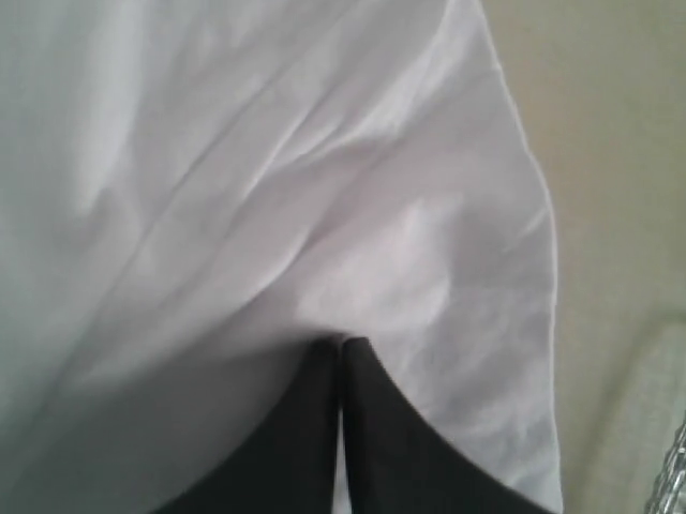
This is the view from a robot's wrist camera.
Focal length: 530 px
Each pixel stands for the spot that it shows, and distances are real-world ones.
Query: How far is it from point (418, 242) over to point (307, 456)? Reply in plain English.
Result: Looks like 6.3 centimeters.
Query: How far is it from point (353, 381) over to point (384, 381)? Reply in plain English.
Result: Looks like 0.6 centimeters.
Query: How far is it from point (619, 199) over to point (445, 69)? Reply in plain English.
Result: Looks like 5.9 centimeters.
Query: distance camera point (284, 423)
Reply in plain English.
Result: It's about 8.2 centimeters away.
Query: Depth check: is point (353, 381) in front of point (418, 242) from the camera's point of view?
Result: Yes.
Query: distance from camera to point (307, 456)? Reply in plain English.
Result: The camera is 7.3 centimeters from point (307, 456).
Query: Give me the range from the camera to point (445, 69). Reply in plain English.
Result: Roughly 12.0 centimeters.
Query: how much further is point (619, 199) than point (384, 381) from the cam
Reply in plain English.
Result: 4.3 centimeters behind.
